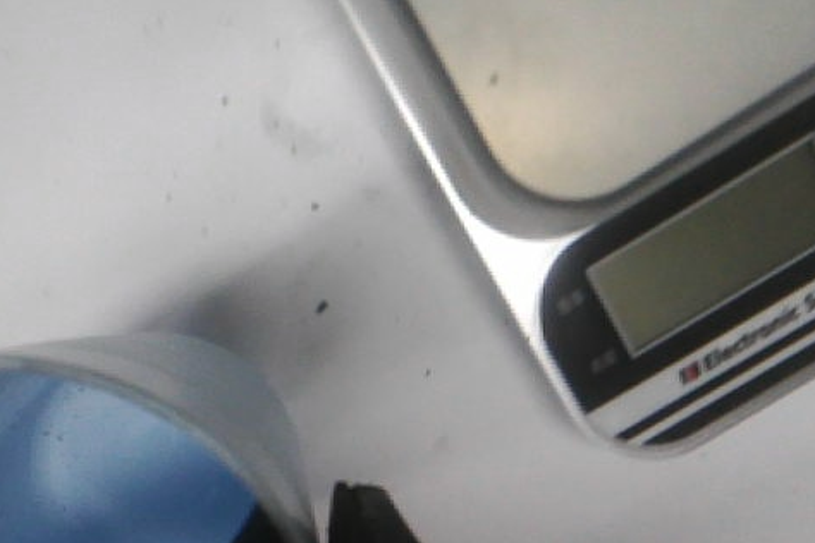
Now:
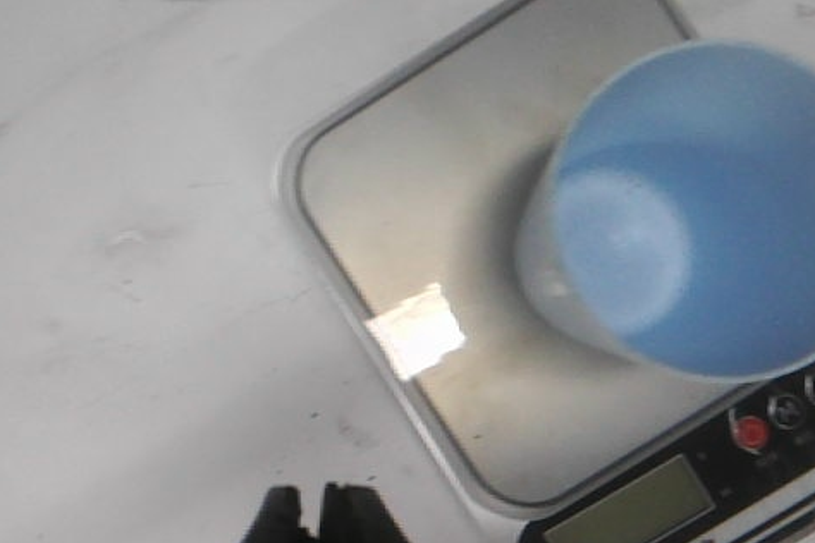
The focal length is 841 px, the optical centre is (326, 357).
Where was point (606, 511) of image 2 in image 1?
[688, 231]
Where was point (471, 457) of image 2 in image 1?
[478, 119]
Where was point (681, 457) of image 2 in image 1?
[814, 138]
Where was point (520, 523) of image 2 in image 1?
[551, 246]
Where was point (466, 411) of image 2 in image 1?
[471, 35]
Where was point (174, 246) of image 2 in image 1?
out of view
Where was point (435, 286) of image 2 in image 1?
out of view
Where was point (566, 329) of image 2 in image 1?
out of view
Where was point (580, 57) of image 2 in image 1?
out of view
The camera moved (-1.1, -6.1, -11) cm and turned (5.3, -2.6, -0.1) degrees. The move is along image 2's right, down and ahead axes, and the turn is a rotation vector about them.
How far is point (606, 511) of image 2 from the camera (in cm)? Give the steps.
Same point in image 1: (688, 231)
Lens distortion: small
Corrected for the turn = (688, 231) rotated by (-5.3, 2.6, 0.1) degrees = (731, 309)
Parallax in y = 309 - 511 = -202 px
Pixels from centre = 309 - 357 = -48 px
Depth = (focal length * move down - pixels from centre * move ahead) / parallax = (841 * (-6.1) - (-48) * (-11)) / (-202) = (-5130.1 - 528) / (-202) = -5658.1 / (-202) = 28.0 cm
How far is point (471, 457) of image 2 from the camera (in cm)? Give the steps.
Same point in image 1: (478, 119)
Lens distortion: small
Corrected for the turn = (478, 119) rotated by (-5.3, 2.6, 0.1) degrees = (514, 200)
Parallax in y = 200 - 457 = -257 px
Pixels from centre = 200 - 357 = -157 px
Depth = (focal length * move down - pixels from centre * move ahead) / parallax = (841 * (-6.1) - (-157) * (-11)) / (-257) = (-5130.1 - 1727) / (-257) = -6857.1 / (-257) = 26.7 cm
